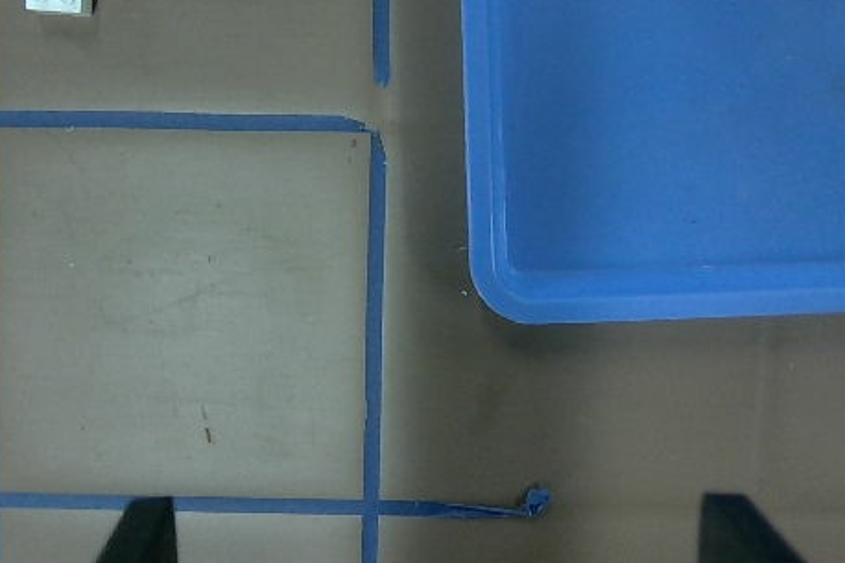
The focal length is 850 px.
the blue tray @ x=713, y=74 offset from gripper (L/R) (cm): right by 18.8
the blue tray above/below tool axis (wrist cam) (cm): up by 9.3
the blue tray along-axis offset from fingertips (cm): 35.8
